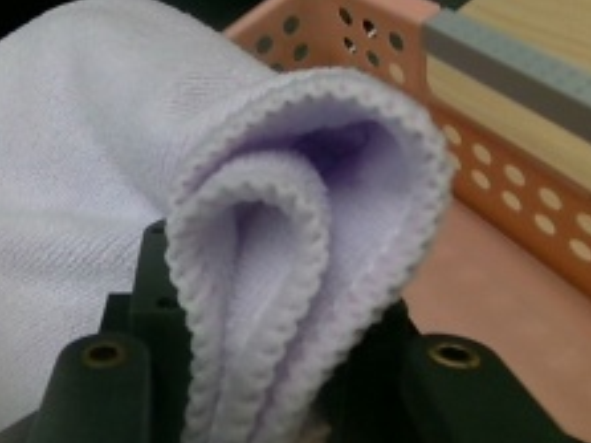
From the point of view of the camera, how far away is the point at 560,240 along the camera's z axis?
0.736 ft

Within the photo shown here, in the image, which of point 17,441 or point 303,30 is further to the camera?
point 303,30

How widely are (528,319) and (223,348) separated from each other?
7.01 inches

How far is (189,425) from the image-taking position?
0.079 meters

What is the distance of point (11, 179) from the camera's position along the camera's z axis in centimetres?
14.3

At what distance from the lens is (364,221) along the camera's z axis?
81 millimetres

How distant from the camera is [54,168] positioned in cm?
14.1

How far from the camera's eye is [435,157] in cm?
7.6

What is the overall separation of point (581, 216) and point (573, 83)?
0.151 feet

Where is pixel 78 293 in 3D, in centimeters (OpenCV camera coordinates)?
(-5.1, 1.7, 12.9)

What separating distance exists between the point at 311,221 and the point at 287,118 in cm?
1.4

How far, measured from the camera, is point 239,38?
251mm

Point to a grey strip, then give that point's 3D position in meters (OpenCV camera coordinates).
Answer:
[539,78], at (0.073, -0.043, 0.191)

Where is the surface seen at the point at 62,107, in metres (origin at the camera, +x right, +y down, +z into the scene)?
(-0.062, -0.031, 0.146)

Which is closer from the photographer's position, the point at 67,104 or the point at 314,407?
the point at 314,407

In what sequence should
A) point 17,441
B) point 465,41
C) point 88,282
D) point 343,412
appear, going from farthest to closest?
point 465,41
point 88,282
point 343,412
point 17,441

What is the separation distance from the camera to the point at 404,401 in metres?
0.078

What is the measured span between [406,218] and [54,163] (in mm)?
101
